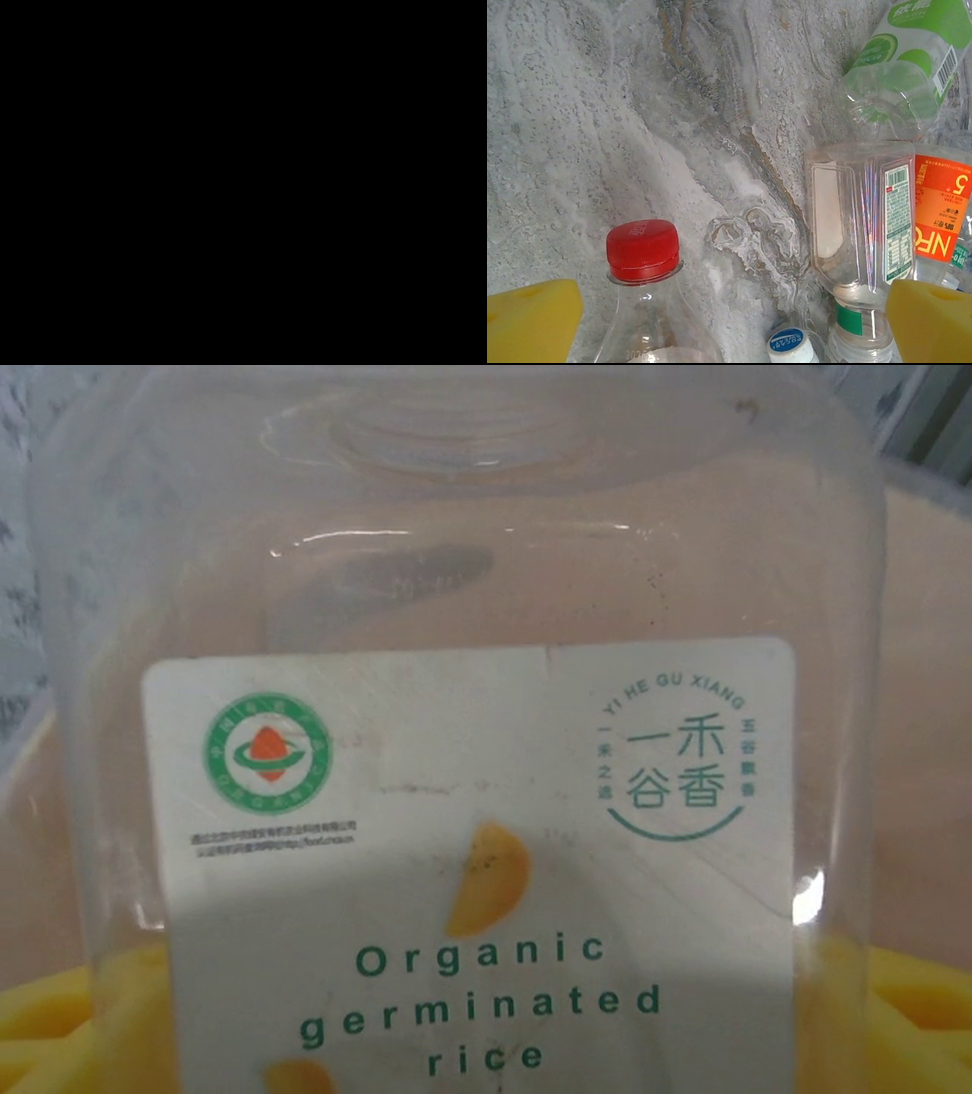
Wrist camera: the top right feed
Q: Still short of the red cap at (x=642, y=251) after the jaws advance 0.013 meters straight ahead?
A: Yes
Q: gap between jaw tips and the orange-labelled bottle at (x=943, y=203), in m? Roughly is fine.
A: The distance from the fingertips to the orange-labelled bottle at (x=943, y=203) is 0.21 meters.
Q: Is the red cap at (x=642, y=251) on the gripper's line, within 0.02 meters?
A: No
